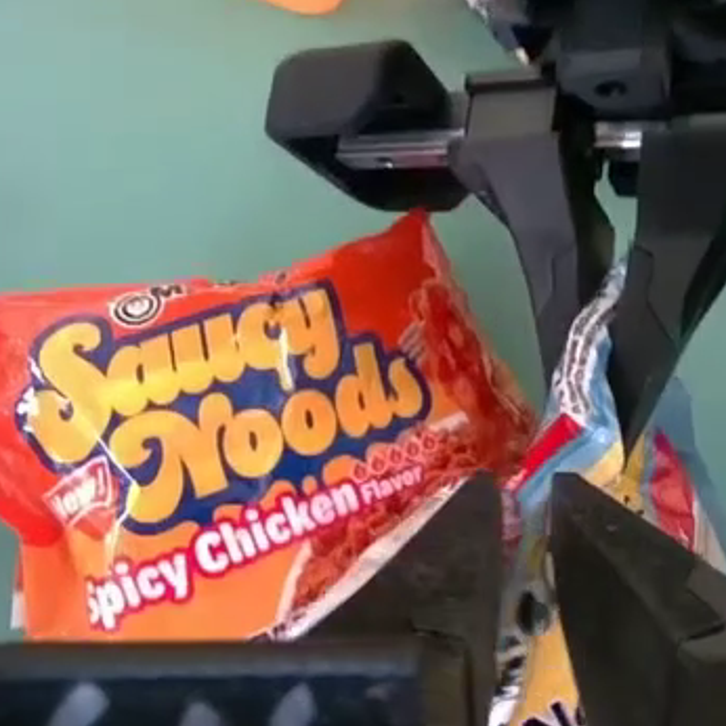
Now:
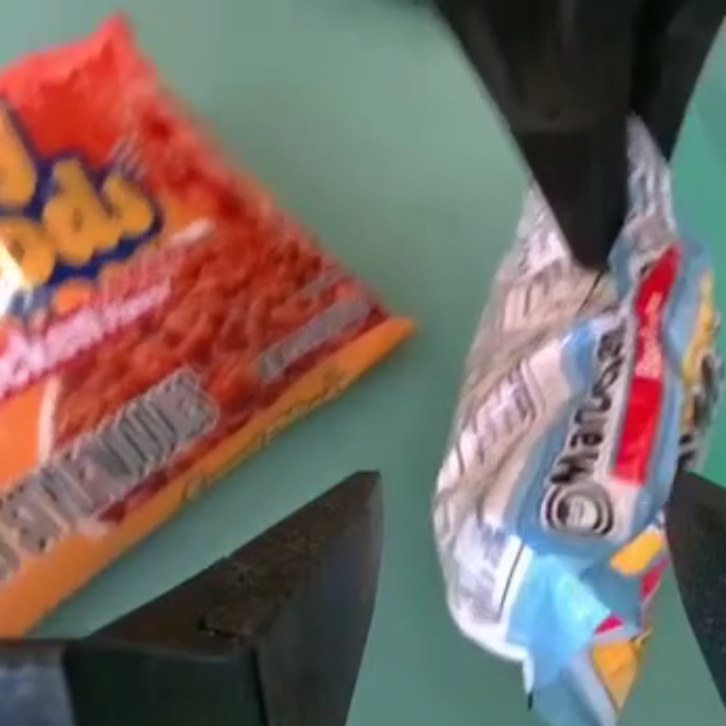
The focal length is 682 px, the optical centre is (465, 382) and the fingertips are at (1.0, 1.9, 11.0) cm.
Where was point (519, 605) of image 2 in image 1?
out of view
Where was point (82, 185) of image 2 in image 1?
[372, 367]
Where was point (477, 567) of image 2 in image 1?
out of view
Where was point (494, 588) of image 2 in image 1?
out of view
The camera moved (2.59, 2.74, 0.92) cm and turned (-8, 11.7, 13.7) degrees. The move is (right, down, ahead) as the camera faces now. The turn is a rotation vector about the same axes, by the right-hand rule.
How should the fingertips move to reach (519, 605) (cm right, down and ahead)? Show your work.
Match in image 1: out of view, so can't triangulate
Estimated depth ≈ 12.1 cm
Right of the camera = (x - centre x) * depth / focal length = (519 - 465) * 12.1 / 682 = 1.0 cm
Down from the camera = (y - centre y) * depth / focal length = (605 - 382) * 12.1 / 682 = 4.0 cm
Offset = (right, down, depth) - fingertips = (1.0, 4.0, 12.1) - (1.0, 1.9, 11.0) = (0.0, 2.1, 1.1) cm
Would the fingertips close on that exact spot? no
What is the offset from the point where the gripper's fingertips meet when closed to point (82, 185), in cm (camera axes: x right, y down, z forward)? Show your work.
Match in image 1: (372, 367)
Lens distortion: small
Corrected for the turn = (372, 367) rotated by (8, -11.7, -13.7) degrees = (210, 310)
Parallax in x = 210 - 82 = 128 px
Pixels from centre = 210 - 465 = -255 px
Depth = (focal length * move right - pixels from centre * move ahead) / parallax = (682 * 2.59 - (-255) * 0.92) / 128 = (1766.38 - (-234.6)) / 128 = 2000.98 / 128 = 15.6 cm
Right of the camera ≈ -8.9 cm
Down from the camera ≈ -4.6 cm
Offset = (right, down, depth) - fingertips = (-8.9, -4.6, 15.6) - (1.0, 1.9, 11.0) = (-9.9, -6.5, 4.6) cm
Would the fingertips close on that exact spot? no
